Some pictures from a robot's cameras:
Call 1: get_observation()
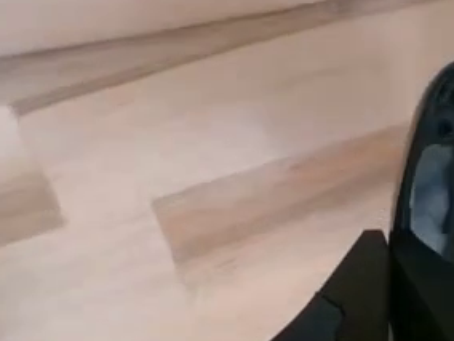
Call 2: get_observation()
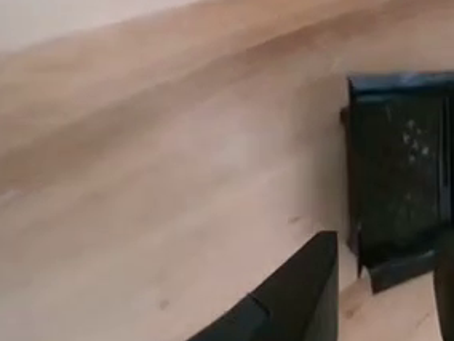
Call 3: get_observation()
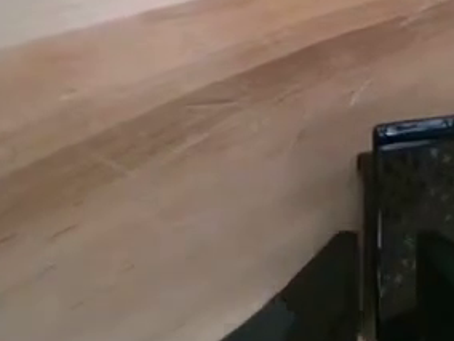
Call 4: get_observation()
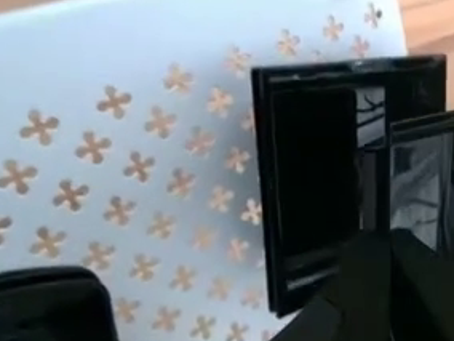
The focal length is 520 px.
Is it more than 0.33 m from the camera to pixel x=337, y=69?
No.

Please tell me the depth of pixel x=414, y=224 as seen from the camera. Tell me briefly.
The camera sees pixel x=414, y=224 at a depth of 0.116 m.

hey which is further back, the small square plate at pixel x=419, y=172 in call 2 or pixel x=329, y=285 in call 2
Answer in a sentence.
From the camera's viewpoint, the farther of the small square plate at pixel x=419, y=172 in call 2 and pixel x=329, y=285 in call 2 is the small square plate at pixel x=419, y=172 in call 2.

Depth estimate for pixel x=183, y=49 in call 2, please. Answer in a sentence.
Seen from the camera, pixel x=183, y=49 in call 2 lies at a depth of 0.126 m.

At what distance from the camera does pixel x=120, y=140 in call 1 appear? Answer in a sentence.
The estimated depth of pixel x=120, y=140 in call 1 from the camera is 0.188 m.

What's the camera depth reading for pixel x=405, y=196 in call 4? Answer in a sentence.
The range from the camera to pixel x=405, y=196 in call 4 is 0.113 m.

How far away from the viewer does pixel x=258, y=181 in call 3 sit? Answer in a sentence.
From the lens, pixel x=258, y=181 in call 3 is about 0.099 m away.

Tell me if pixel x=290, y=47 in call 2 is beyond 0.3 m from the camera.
No.

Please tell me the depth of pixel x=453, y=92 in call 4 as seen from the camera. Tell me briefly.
Pixel x=453, y=92 in call 4 sits 0.365 m from the camera.

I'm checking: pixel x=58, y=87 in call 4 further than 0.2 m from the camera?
No.

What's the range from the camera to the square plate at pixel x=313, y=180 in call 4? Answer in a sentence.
Looking through the camera, the square plate at pixel x=313, y=180 in call 4 is about 0.133 m away.

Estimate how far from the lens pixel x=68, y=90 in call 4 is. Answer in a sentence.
Pixel x=68, y=90 in call 4 appears at a camera distance of 0.119 m.

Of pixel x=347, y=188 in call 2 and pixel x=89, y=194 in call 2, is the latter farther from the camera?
No.

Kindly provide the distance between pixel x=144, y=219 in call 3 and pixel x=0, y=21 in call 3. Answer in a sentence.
From pixel x=144, y=219 in call 3 to pixel x=0, y=21 in call 3 it is 0.036 m.

